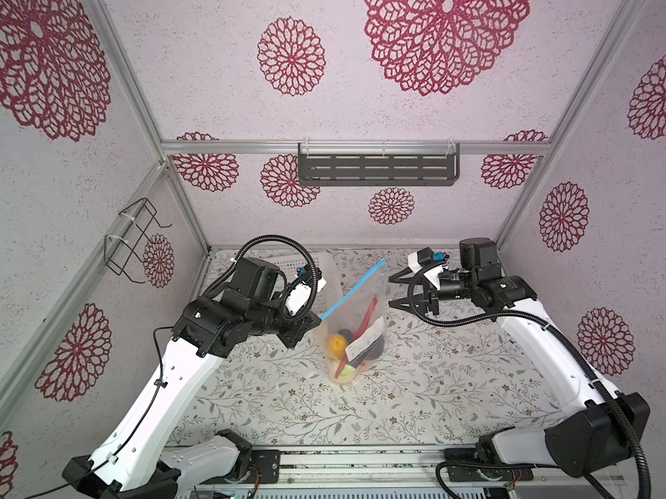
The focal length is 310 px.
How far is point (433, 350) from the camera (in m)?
0.955
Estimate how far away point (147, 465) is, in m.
0.392
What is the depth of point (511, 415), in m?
0.834
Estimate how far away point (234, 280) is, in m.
0.475
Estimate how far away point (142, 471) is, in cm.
38.2
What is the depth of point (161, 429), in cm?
39.8
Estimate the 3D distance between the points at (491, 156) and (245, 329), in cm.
95.1
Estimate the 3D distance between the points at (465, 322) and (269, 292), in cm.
32.3
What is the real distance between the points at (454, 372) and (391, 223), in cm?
59.3
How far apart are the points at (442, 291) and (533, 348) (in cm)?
18.9
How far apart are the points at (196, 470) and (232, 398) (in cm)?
33.6
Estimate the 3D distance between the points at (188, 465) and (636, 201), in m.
1.060
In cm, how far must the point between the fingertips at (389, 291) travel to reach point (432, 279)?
11.1
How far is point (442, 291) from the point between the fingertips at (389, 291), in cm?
11.5
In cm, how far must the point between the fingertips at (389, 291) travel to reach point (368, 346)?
19.2
